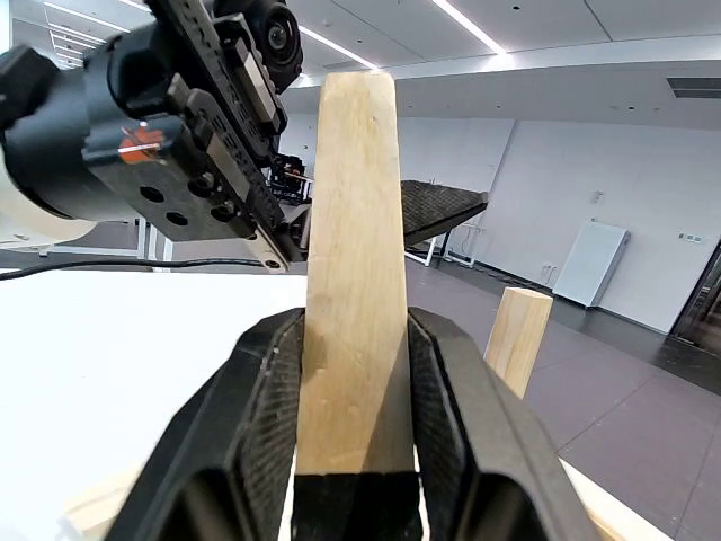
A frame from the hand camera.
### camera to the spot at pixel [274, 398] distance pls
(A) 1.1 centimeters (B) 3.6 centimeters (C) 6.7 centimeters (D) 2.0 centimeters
C

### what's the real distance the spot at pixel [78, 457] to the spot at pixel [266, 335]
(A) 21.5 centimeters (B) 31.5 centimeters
B

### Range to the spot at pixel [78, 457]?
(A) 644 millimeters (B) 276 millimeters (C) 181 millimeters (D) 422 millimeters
B

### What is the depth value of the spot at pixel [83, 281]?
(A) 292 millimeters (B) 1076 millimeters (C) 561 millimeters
C

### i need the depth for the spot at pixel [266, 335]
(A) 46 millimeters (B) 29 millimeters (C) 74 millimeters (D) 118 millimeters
C

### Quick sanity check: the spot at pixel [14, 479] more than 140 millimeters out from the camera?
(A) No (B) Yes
B

